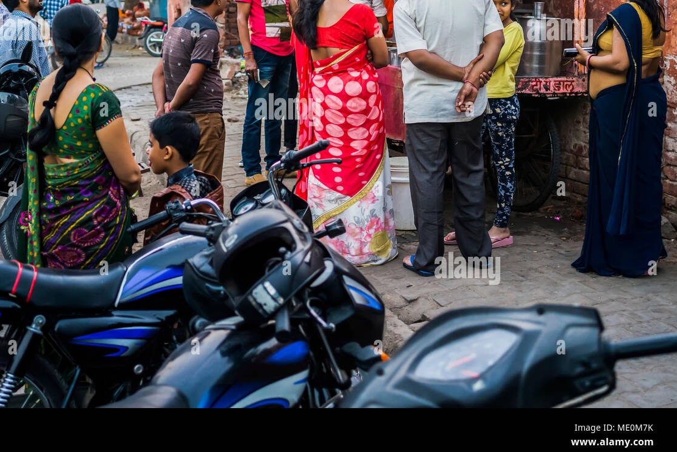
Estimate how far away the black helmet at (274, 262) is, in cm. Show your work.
Edges: (228, 295), (303, 222)
Actual size ≈ 27.2 cm
Apparent size = √((303 − 228)² + (295 − 222)²) = 105 px
Focal length ≈ 810 px
Depth = focal length × actual size / apparent size = 810 × 27.2 / 105 = 209.8 cm
